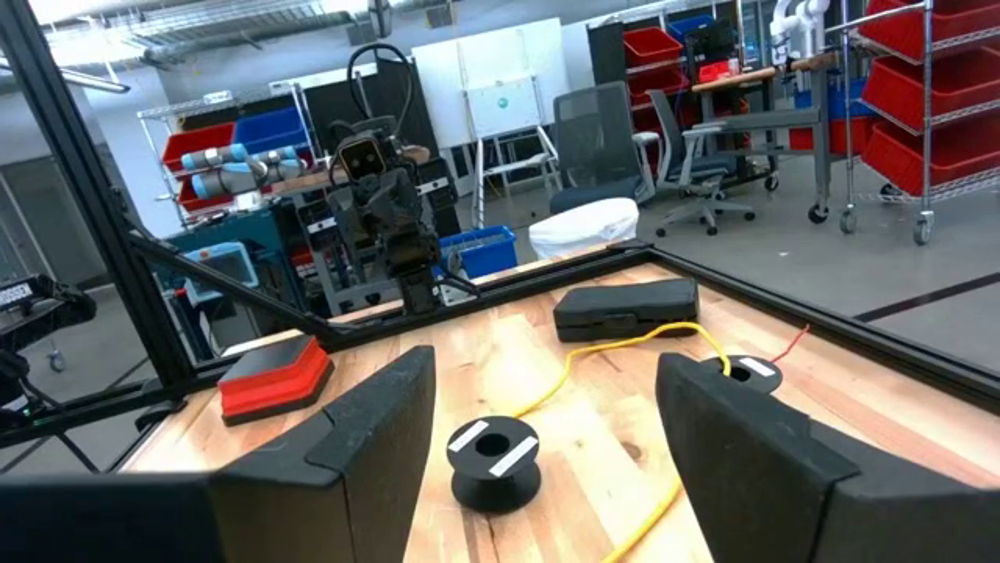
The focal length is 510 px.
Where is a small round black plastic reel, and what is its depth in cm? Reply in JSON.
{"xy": [494, 443], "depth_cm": 37.9}
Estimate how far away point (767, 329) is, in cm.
51.6
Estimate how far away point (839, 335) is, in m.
0.453
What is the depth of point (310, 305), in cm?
269.8
